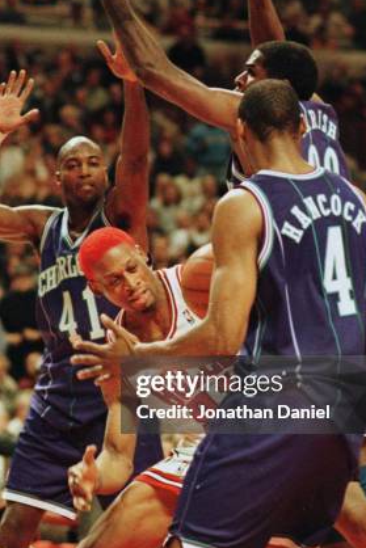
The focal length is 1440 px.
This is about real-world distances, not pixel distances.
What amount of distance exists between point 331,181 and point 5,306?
8.73 m

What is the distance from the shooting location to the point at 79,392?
6.37 metres

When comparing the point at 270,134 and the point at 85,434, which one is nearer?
the point at 270,134

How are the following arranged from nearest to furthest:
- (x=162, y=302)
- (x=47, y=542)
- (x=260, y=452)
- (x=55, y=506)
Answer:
(x=260, y=452) < (x=162, y=302) < (x=55, y=506) < (x=47, y=542)

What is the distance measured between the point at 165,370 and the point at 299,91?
1.35 m

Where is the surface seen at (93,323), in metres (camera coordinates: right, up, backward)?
(-0.40, -0.22, -6.37)

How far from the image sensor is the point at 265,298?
14.7 ft

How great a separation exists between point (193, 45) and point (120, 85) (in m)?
1.30

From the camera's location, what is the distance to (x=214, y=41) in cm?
2050

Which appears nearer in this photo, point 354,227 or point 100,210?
point 354,227

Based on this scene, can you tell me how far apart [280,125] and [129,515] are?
5.46ft

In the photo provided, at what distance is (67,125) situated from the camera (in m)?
16.8

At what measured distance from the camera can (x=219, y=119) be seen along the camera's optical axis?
539 centimetres

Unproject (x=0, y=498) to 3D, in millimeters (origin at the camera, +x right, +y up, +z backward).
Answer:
(-1216, -1500, -9592)

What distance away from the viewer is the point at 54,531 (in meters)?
9.76

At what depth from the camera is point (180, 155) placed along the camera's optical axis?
1696 centimetres

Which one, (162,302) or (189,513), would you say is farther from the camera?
(162,302)

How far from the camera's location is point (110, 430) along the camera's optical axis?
5.33 meters

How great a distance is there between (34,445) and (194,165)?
10.7m

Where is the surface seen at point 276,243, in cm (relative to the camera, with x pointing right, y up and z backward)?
(29, 10, -443)

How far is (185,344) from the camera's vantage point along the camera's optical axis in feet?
14.8

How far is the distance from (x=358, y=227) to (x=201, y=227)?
10.4 metres

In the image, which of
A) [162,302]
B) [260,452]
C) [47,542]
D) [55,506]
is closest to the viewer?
[260,452]
